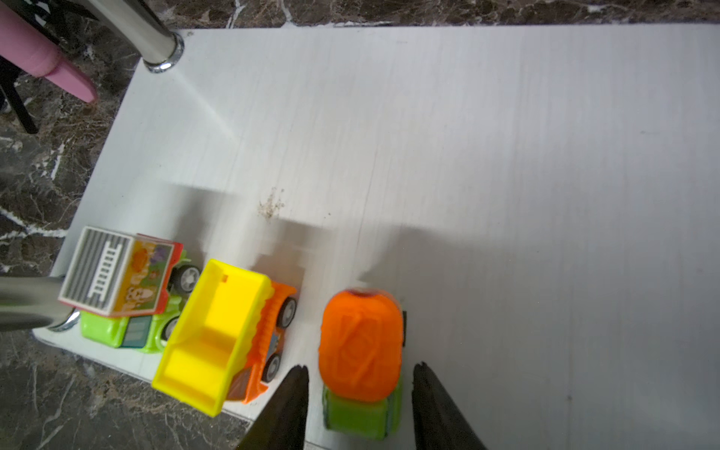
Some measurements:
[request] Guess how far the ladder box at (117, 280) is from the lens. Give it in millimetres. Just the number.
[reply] 95
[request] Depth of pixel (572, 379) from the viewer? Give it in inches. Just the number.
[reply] 3.6
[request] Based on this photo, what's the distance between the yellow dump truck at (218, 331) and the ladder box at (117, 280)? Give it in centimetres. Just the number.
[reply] 4.4
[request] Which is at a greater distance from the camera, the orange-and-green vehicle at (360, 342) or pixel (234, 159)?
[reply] pixel (234, 159)
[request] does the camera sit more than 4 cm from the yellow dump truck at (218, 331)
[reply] yes
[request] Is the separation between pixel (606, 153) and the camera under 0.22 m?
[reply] yes
